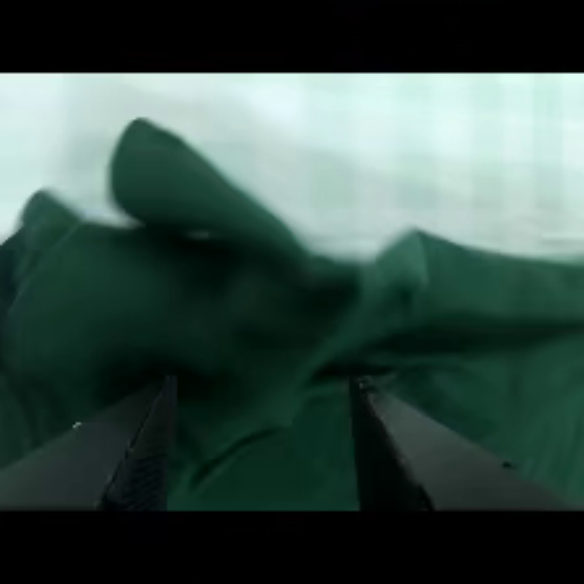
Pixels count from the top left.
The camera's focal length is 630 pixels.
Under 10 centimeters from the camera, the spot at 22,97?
No.

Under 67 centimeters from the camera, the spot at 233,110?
Yes.

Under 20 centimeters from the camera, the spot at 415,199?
No.

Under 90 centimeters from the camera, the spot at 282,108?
Yes.

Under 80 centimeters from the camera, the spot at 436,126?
Yes.

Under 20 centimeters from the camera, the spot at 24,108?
No.

